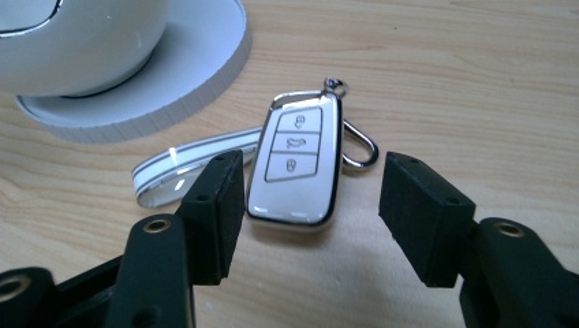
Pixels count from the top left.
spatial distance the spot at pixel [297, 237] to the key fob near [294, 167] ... 1.3 in
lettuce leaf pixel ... not in this picture
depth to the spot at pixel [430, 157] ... 5.9 in
